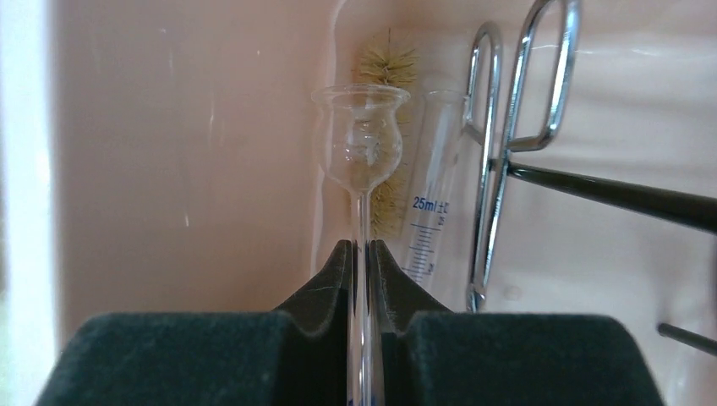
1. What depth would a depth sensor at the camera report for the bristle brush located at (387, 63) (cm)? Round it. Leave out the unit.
16
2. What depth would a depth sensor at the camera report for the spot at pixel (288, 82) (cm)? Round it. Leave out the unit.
19
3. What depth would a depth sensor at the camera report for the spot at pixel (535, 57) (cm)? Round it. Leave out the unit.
16
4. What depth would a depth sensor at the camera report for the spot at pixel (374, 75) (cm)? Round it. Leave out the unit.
16
